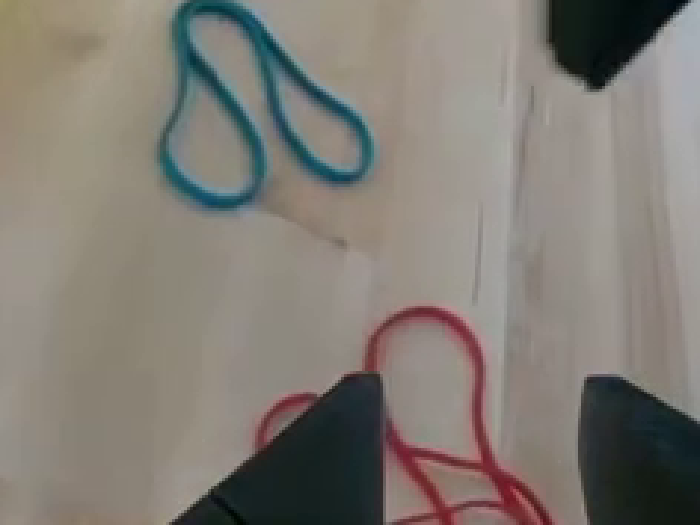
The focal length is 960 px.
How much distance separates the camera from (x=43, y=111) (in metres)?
0.256

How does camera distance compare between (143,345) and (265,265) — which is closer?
(143,345)

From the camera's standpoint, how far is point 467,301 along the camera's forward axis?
0.291 m

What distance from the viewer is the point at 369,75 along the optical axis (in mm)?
319

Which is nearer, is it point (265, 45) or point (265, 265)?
point (265, 265)

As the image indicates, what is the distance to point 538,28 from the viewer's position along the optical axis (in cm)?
37.6

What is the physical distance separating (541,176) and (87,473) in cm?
18.8

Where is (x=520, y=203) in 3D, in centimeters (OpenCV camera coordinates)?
(5.8, -2.0, 32.3)

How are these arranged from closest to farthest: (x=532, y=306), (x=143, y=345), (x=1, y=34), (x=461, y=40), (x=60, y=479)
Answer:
(x=60, y=479)
(x=143, y=345)
(x=1, y=34)
(x=532, y=306)
(x=461, y=40)

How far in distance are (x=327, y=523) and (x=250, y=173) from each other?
0.698 feet

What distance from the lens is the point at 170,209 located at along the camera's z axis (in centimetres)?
26.0

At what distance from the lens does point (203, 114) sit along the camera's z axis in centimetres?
28.0

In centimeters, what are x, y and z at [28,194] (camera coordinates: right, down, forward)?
(-8.0, -1.7, 24.3)

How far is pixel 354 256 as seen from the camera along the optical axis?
0.280 metres

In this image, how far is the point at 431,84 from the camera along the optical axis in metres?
0.331

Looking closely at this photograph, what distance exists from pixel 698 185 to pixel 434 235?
0.138 m

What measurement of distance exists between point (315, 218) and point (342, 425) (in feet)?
0.633
